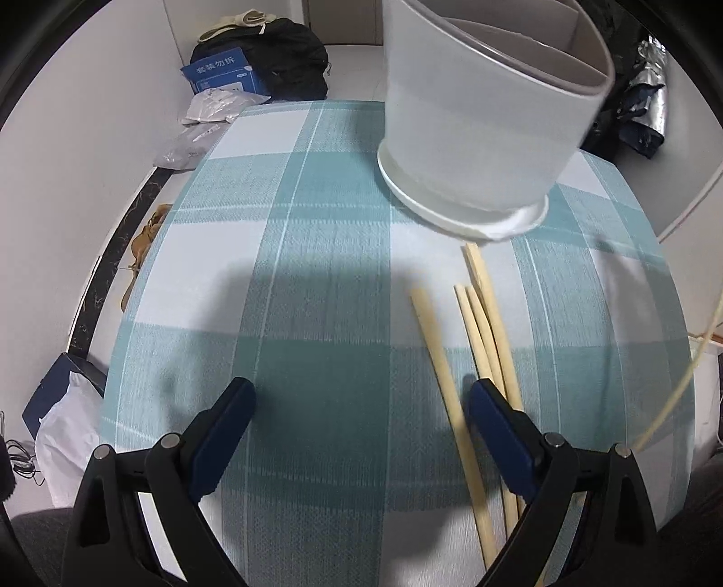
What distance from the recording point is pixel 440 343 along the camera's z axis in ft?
0.402

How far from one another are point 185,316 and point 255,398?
0.062 m

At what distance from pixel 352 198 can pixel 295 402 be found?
0.118 m

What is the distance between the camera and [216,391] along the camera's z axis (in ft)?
0.370

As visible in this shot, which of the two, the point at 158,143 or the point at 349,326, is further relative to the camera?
the point at 158,143

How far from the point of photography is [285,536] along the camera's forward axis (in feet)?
0.284

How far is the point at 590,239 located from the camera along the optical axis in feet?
0.495

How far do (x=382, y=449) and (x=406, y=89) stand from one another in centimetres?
15.1

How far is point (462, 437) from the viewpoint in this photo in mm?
105

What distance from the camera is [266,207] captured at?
157 millimetres

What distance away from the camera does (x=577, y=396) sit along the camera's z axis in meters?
0.108

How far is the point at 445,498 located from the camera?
94 millimetres

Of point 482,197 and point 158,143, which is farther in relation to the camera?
point 158,143

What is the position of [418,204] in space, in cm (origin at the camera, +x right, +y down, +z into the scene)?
(3.1, -5.5, 14.0)

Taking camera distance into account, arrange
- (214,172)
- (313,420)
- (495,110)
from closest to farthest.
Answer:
1. (495,110)
2. (313,420)
3. (214,172)

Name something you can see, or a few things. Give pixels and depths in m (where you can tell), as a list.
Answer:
- blue box (222, 77)
- white divided utensil holder (487, 112): 0.075 m
- black bag (290, 59)
- teal checked tablecloth (315, 280): 0.136 m

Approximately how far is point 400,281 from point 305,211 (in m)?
0.071

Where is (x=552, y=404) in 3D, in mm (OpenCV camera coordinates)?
(94, 48, 108)
